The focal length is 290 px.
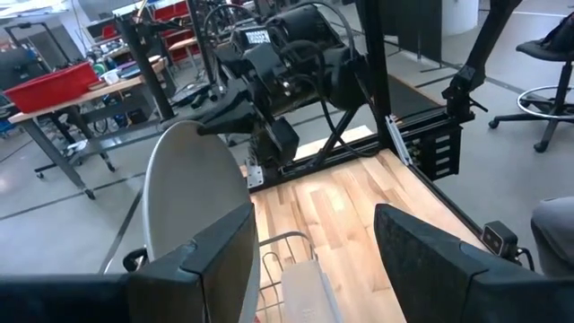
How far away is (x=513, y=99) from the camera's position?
95.63 inches

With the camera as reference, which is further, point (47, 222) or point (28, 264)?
point (47, 222)

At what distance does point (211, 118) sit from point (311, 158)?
0.559 meters

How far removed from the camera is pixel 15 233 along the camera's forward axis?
9.009 feet

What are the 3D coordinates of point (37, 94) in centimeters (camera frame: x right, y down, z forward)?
(-206.0, -56.9, 234.5)

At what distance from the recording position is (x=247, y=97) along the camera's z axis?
0.392 meters

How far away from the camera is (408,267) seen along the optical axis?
0.268ft

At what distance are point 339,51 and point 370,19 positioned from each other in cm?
39.2

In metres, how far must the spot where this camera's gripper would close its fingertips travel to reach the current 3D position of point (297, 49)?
0.321

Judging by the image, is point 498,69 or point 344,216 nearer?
point 344,216

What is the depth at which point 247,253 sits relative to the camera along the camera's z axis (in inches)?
3.67

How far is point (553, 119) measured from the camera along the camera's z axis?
189.4cm

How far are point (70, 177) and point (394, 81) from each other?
3.626m

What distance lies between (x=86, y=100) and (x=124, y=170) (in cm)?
108.3

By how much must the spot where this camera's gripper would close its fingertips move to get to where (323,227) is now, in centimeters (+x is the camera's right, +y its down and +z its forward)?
(7.0, 13.0, 58.0)

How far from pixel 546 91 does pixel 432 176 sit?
2.208m

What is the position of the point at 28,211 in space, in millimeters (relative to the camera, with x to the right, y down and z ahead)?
(-2796, 502, 3075)

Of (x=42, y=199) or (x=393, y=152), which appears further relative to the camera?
(x=42, y=199)

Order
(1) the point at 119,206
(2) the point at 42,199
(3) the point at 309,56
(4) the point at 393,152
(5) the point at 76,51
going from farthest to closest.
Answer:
(5) the point at 76,51, (2) the point at 42,199, (1) the point at 119,206, (4) the point at 393,152, (3) the point at 309,56

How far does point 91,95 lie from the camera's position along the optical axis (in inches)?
94.54

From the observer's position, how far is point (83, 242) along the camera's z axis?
2370mm

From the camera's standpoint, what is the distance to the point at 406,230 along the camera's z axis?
8.2cm

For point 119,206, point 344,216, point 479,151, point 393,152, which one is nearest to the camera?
point 344,216

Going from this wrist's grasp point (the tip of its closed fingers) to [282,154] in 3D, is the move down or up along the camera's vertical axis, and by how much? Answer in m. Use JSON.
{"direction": "up", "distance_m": 0.031}

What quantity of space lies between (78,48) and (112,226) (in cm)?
273.3

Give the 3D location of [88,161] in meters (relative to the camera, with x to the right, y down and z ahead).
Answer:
(-2.635, -0.043, 3.769)

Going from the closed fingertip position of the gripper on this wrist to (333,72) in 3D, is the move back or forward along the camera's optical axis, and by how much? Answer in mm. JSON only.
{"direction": "forward", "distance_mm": 253}
